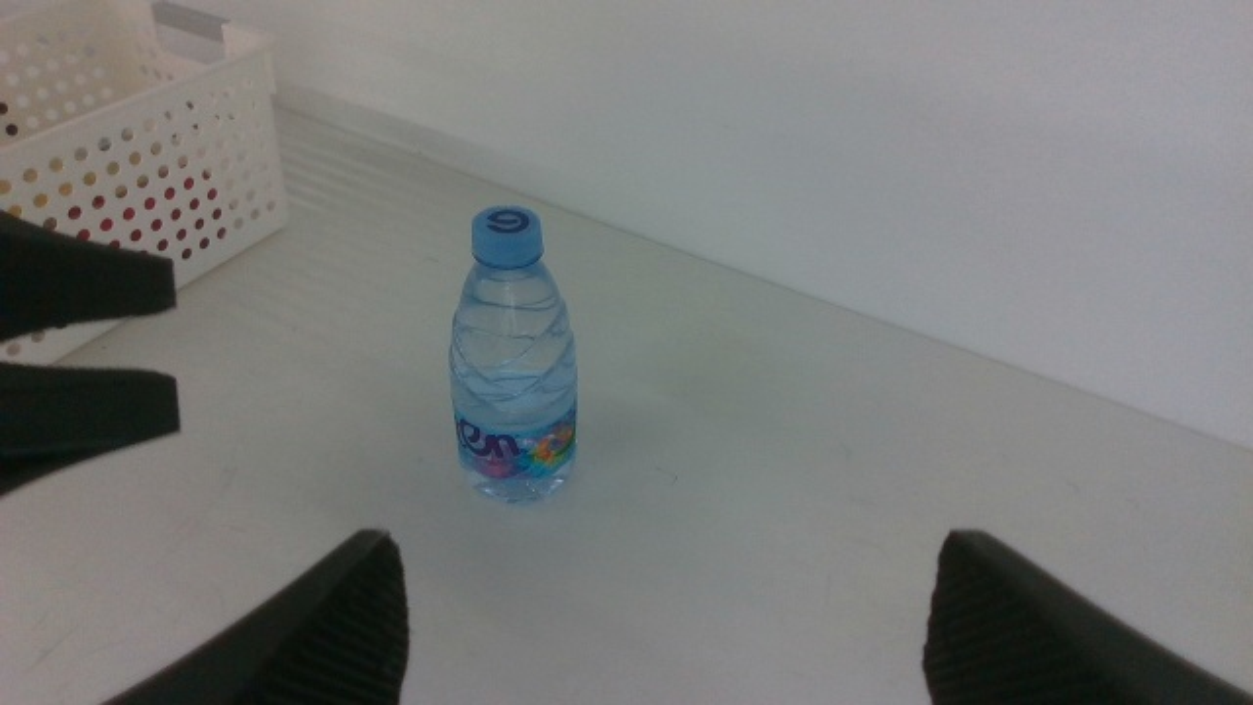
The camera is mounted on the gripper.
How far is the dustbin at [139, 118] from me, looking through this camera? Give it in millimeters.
542

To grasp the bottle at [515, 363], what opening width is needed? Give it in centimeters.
6.2

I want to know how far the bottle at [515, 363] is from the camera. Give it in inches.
16.5

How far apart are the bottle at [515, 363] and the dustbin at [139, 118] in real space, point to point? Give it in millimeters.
310

